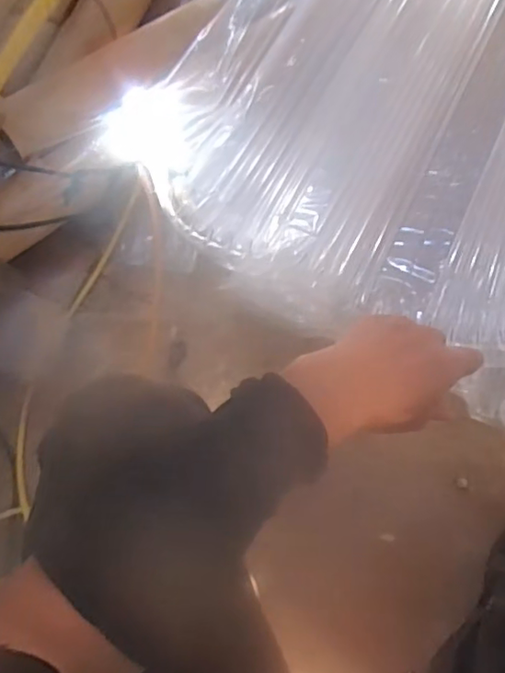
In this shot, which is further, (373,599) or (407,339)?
(373,599)

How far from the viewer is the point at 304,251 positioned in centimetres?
60.5

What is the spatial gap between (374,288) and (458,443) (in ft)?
1.079

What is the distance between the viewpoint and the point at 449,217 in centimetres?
63.7

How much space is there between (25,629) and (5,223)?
645 mm

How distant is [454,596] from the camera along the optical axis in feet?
2.586

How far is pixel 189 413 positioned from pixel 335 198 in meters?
0.333

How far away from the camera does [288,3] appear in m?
0.791

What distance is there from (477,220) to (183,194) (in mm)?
341

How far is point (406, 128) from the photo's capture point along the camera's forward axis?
69.4 cm

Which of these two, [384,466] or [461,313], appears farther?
[384,466]

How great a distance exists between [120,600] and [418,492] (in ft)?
1.738

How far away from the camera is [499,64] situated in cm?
75.8

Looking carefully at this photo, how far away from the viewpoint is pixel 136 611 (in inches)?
15.70

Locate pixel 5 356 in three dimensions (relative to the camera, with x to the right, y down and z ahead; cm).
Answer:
(-37.0, 2.6, 90.9)

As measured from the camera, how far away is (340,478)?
837mm

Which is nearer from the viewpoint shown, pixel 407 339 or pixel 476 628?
pixel 407 339

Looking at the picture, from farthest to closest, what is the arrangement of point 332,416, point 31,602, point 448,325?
1. point 448,325
2. point 332,416
3. point 31,602

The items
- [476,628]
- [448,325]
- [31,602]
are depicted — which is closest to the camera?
[31,602]

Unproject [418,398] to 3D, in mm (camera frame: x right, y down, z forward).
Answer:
(112, 41, 389)

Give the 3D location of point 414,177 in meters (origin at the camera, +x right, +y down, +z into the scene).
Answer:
(0.193, -0.188, 0.664)

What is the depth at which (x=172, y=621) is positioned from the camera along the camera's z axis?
15.80 inches

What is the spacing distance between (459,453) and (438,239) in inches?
13.46
